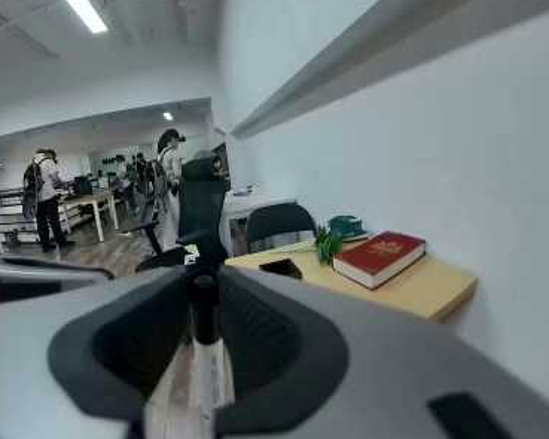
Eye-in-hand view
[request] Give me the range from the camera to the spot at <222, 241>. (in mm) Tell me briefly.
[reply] The distance between the lens and the spot at <222, 241> is 1681 millimeters.
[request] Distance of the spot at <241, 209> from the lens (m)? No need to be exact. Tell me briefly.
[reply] Looking through the camera, the spot at <241, 209> is about 1.68 meters away.
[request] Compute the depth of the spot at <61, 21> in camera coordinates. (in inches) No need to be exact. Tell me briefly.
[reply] From the viewpoint of this photo, the spot at <61, 21> is 52 inches away.
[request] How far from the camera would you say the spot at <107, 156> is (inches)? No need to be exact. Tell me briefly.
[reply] Seen from the camera, the spot at <107, 156> lies at a depth of 142 inches.
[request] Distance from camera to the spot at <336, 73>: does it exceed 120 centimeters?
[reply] No.
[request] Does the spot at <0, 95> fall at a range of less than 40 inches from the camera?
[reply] No.
